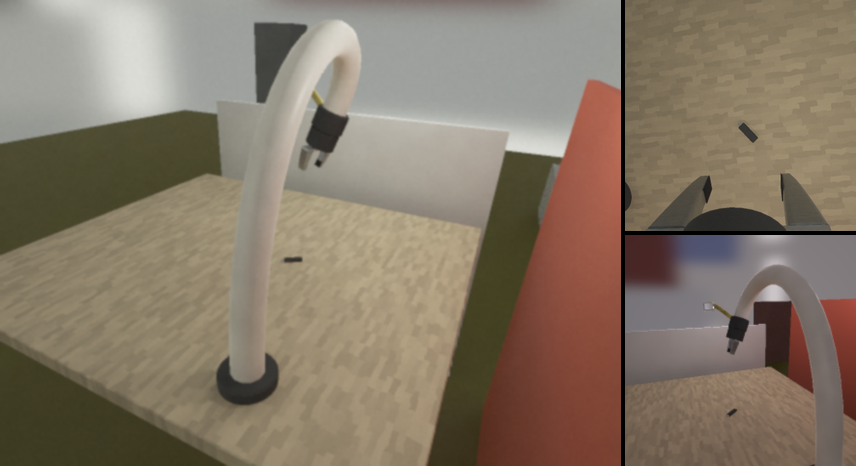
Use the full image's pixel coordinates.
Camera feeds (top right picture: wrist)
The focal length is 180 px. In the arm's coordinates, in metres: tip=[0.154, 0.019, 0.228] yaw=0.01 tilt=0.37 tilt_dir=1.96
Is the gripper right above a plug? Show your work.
Plug: pixel (747, 132)
Going straight down, the gripper lands at: (773, 136)
Error right in the picture ~ -0.049 m
Error up in the picture ~ 0.009 m
Picture right, in the arm's axes = (cos(yaw), sin(yaw)) = (cos(0.01), sin(0.01)) = (1.000, 0.010)
Picture up, in the arm's axes = (-sin(yaw), cos(yaw)) = (-0.010, 1.000)
Move = error right * picture right + error up * picture up = -0.049 * (1.000, 0.010) + 0.009 * (-0.010, 1.000) = (-0.049, 0.009) m
Goal = tip + move = (0.154, 0.019) + (-0.049, 0.009) = (0.105, 0.028) m
Distance to move = sqrt((-0.049)**2 + 0.009**2) = 0.050 m
Lined up (within 0.02 m)? 0.050 >= 0.02, so no
